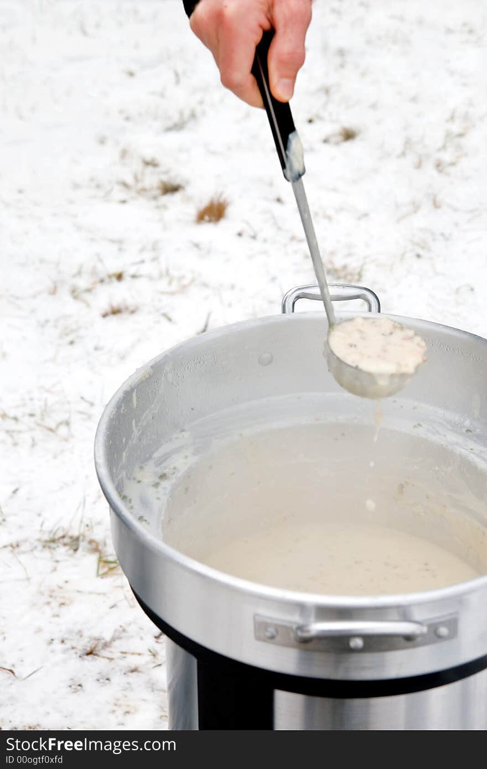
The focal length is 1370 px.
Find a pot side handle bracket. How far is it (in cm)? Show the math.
Position in the image: (355, 634)
Edges: (255, 634), (457, 633)
Apparent span = sqrt((457 - 255)^2 + (634 - 633)^2) = 202 px
True span ≈ 15.0 cm
Depth = focal length * true span / apparent span = 1370 * 15.0 / 202 = 101.7 cm
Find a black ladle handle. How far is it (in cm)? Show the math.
Position in the image: (272, 103)
Edges: (264, 32), (289, 180)
Apparent span = sqrt((289 - 264)^2 + (180 - 32)^2) = 150 px
True span ≈ 13.1 cm
Depth = focal length * true span / apparent span = 1370 * 13.1 / 150 = 119.6 cm
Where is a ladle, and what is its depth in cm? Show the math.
Position in the image: (295, 177)
Edges: (264, 32), (368, 395)
Apparent span = sqrt((368 - 264)^2 + (395 - 32)^2) = 378 px
True span ≈ 33.4 cm
Depth = focal length * true span / apparent span = 1370 * 33.4 / 378 = 121.1 cm
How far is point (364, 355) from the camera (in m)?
1.224
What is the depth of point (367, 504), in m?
1.391
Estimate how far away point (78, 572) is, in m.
1.638
